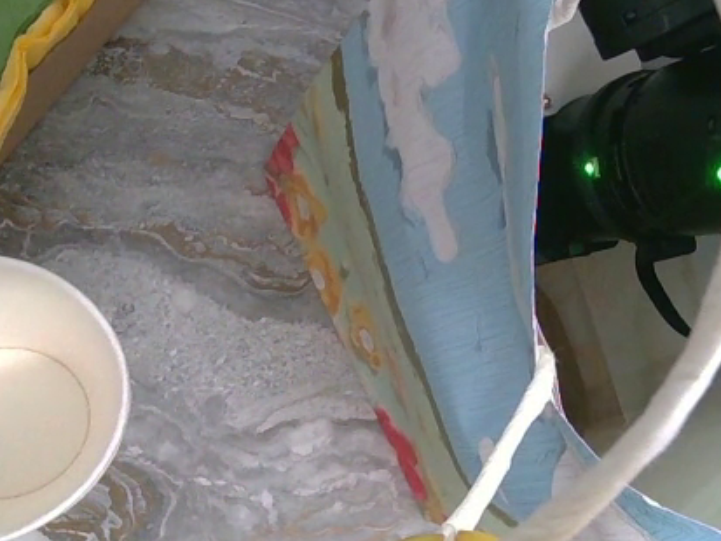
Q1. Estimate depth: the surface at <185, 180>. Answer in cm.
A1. 36.9

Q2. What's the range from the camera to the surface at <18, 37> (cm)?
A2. 28.6

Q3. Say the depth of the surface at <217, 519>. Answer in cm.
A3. 32.4

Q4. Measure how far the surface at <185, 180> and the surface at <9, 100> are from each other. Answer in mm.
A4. 104

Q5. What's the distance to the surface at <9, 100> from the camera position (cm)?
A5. 27.4

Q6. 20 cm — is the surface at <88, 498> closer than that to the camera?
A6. No

